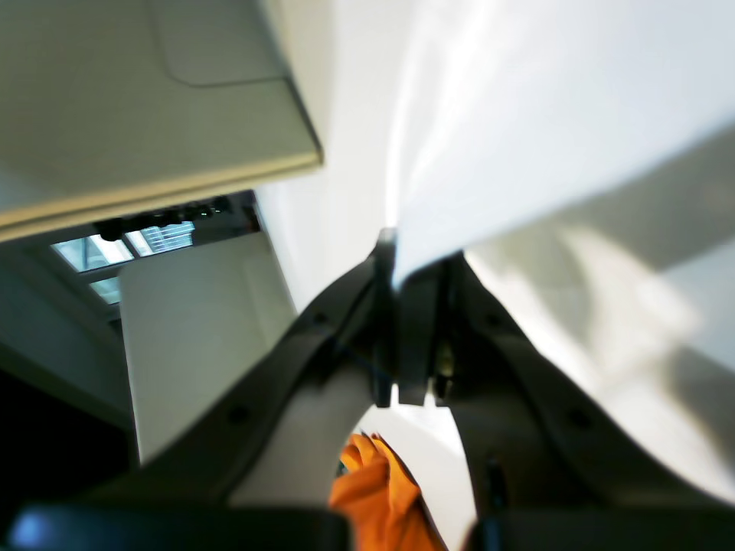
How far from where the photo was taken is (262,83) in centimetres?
36.9

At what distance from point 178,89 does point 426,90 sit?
268 mm

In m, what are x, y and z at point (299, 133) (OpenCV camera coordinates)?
(-0.053, -0.115, 0.349)

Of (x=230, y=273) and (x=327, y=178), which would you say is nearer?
(x=327, y=178)

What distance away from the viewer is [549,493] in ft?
0.19

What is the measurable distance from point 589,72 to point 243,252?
1064 mm

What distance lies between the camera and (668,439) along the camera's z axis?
113 millimetres

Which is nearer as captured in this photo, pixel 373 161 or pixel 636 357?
pixel 636 357

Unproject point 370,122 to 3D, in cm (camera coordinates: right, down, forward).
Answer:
(0.2, -8.7, 23.8)

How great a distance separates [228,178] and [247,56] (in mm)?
132

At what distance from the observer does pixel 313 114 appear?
0.33m

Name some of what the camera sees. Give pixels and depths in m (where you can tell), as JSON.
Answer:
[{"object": "grey box", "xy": [73, 115], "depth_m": 0.336}, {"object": "white cloth", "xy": [570, 138]}]

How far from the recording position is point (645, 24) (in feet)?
0.29

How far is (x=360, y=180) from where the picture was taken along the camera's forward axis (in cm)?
28.3

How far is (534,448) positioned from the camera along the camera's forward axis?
0.205ft

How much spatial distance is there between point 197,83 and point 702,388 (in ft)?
1.29

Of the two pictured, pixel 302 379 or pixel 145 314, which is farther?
pixel 145 314

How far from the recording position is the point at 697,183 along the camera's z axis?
8.7 cm
